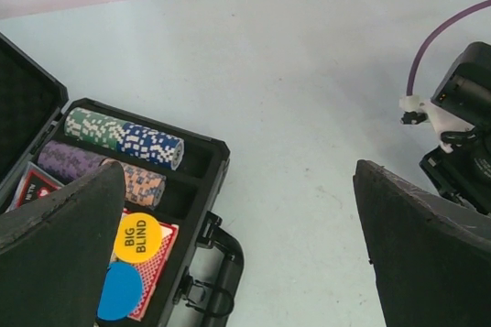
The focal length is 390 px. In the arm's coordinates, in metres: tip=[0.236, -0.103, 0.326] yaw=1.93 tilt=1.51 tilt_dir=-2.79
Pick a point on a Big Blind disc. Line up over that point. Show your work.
Big Blind disc: at (137, 237)
Where the gripper would land: (217, 316)
Gap right in the image ≈ -0.082 m
Gap up in the image ≈ 0.063 m
Image right, in the arm's axes = (cos(yaw), sin(yaw)) = (cos(1.93), sin(1.93)) = (-0.352, 0.936)
Image up, in the arm's axes = (-sin(yaw), cos(yaw)) = (-0.936, -0.352)
Move = gap right × image right + gap up × image up = -0.082 × (-0.352, 0.936) + 0.063 × (-0.936, -0.352) = (-0.030, -0.099) m
Goal = tip + move = (0.236, -0.103) + (-0.030, -0.099) = (0.206, -0.202) m
Length of the move = √((-0.030)² + (-0.099)²) = 0.103 m
Already lined up (within 0.02 m)? 0.103 ≥ 0.02, so no
